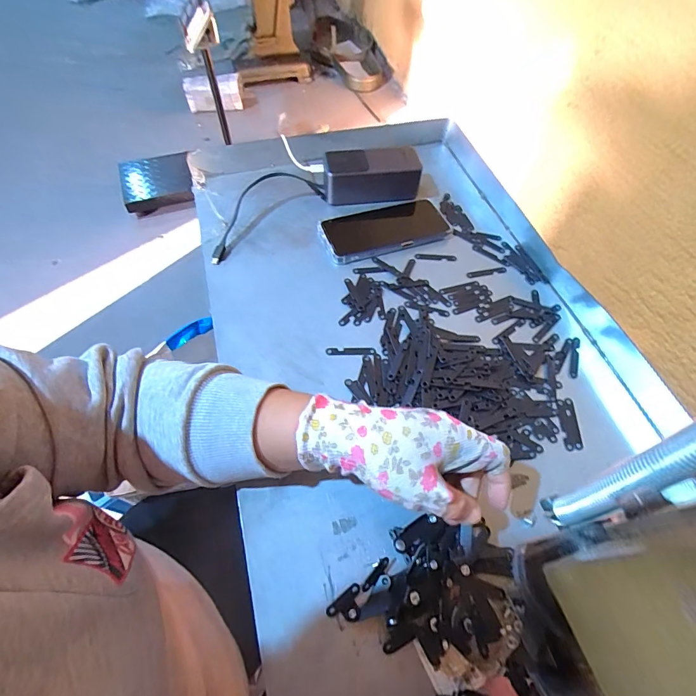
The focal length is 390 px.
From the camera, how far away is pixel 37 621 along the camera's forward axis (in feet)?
0.646

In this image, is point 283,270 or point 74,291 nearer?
point 283,270

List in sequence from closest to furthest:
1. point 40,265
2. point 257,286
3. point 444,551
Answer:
point 444,551, point 257,286, point 40,265

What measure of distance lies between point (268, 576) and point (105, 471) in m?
0.149

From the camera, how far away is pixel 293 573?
0.304m

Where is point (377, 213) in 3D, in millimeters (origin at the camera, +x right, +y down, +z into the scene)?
(42, -192, 556)

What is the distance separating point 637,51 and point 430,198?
0.954 meters

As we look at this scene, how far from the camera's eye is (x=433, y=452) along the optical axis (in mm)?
258

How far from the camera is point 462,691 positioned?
0.877ft

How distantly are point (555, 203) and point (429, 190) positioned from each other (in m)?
1.017

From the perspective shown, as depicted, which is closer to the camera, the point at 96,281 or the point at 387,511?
the point at 387,511

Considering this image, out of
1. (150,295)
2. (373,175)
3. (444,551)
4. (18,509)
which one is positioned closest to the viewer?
(18,509)

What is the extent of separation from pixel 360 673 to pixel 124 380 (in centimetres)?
27.3

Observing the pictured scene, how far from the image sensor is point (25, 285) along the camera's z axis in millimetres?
1574

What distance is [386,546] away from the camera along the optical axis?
0.313 m

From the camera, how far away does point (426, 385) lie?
15.12 inches

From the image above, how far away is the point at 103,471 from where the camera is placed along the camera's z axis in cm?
29.5

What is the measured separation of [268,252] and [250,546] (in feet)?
1.085

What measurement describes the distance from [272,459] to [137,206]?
1.770 meters

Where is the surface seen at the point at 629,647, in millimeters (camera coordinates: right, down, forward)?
(58, 62, 80)

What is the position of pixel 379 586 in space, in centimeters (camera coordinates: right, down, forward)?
(2.4, 18.1, 29.5)

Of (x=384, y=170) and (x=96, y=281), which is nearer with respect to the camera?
(x=384, y=170)

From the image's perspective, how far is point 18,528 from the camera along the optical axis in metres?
0.214
